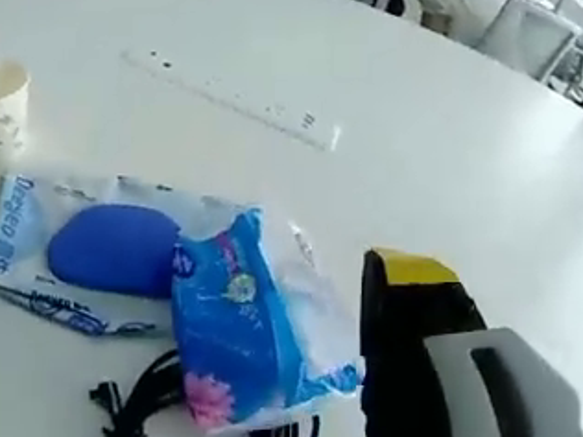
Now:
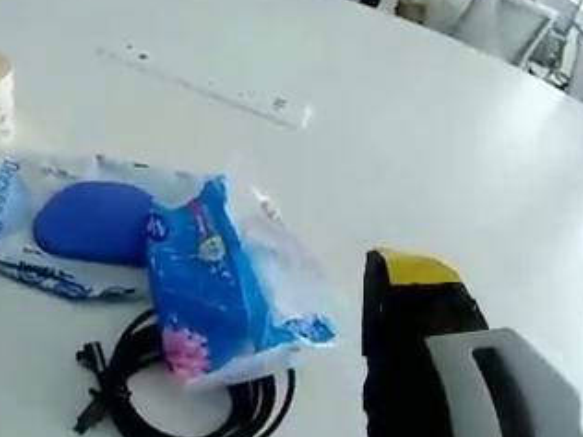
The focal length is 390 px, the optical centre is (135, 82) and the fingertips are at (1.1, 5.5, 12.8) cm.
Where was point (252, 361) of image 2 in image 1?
[280, 413]
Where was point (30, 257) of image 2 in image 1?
[43, 286]
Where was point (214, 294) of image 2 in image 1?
[242, 338]
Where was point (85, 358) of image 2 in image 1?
[100, 397]
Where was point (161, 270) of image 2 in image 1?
[186, 309]
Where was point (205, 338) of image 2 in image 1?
[230, 385]
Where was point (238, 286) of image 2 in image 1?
[269, 331]
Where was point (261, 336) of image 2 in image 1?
[293, 390]
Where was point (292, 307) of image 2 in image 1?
[325, 357]
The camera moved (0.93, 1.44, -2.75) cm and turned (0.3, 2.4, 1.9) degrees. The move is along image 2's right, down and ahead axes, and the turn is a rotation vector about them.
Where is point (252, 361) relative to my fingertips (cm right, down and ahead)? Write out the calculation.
In image 1: (280, 413)
Lens distortion: too large to triangulate
Depth by eye ≈ 15.7 cm
Right of the camera ≈ 6.1 cm
Down from the camera ≈ 14.4 cm
From the fingertips = (right, down, depth) - fingertips = (6.1, 14.4, 15.7) - (1.1, 5.5, 12.8) = (5.0, 8.9, 2.9) cm
Would the fingertips close on that exact spot? no
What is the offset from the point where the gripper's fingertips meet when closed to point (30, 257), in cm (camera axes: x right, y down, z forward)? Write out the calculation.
In image 1: (43, 286)
Lens distortion: too large to triangulate
Depth by eye ≈ 27.1 cm
Right of the camera ≈ -8.1 cm
Down from the camera ≈ 13.4 cm
From the fingertips = (right, down, depth) - fingertips = (-8.1, 13.4, 27.1) - (1.1, 5.5, 12.8) = (-9.2, 7.9, 14.3) cm
Would the fingertips close on that exact spot? no
